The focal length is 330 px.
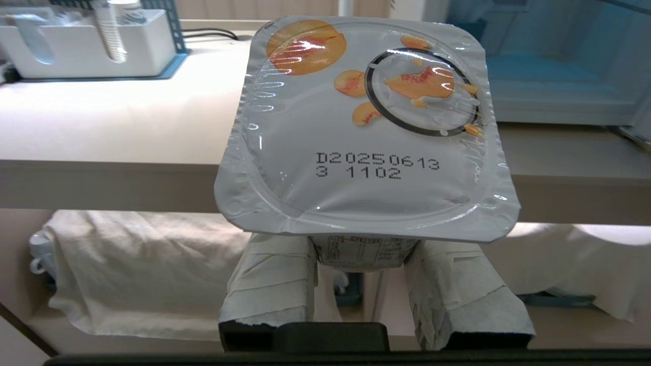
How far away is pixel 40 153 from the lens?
0.467 metres

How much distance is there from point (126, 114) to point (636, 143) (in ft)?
2.693

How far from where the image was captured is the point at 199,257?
0.757m

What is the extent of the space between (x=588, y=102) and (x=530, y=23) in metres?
0.221

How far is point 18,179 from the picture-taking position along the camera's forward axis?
0.479 metres

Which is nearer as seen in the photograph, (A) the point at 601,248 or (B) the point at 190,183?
(B) the point at 190,183

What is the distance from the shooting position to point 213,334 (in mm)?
776

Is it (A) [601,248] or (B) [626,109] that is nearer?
(B) [626,109]

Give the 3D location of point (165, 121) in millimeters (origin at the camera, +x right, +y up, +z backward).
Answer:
(-263, 103, -543)

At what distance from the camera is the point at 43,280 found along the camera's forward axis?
0.814 meters

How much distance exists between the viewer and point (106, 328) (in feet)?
2.558

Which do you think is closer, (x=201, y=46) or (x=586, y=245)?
(x=586, y=245)

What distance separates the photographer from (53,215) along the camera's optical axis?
2.708ft

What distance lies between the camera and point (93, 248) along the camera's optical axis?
77.0cm

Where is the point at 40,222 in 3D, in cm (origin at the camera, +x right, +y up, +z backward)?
(-68.9, -9.2, -79.8)

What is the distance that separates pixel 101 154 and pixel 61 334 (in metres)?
0.629

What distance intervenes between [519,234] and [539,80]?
31.6cm
